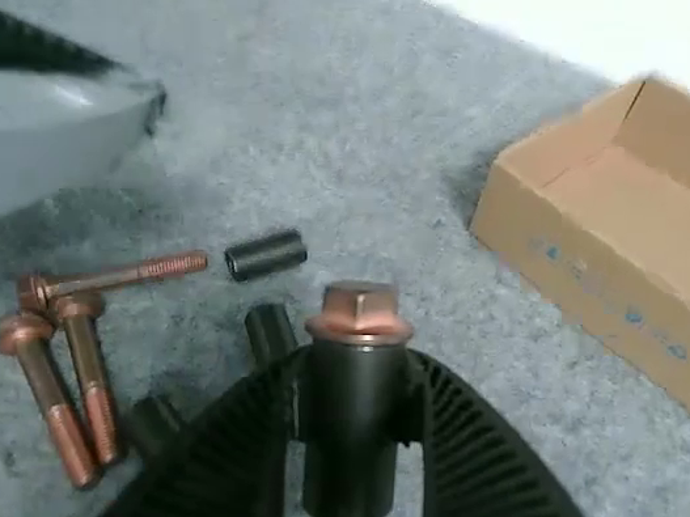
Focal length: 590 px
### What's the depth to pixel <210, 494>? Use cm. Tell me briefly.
Roughly 8.5 cm.

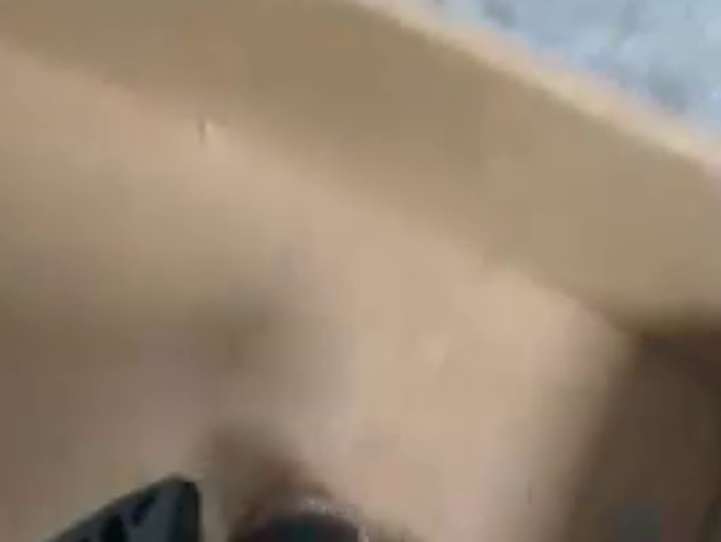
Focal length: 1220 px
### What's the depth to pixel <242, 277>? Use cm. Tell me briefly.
Roughly 18.7 cm.

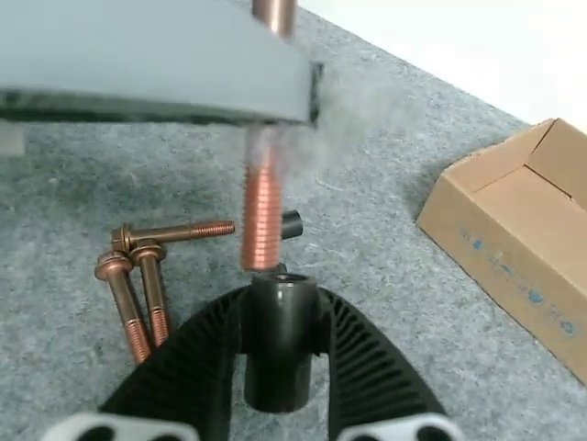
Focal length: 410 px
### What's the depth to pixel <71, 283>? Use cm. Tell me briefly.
Roughly 23.4 cm.

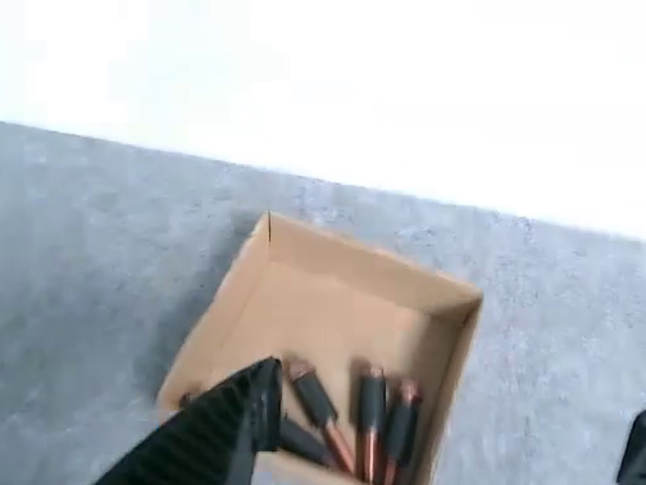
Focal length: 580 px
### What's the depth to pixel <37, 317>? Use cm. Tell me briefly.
Roughly 39.2 cm.

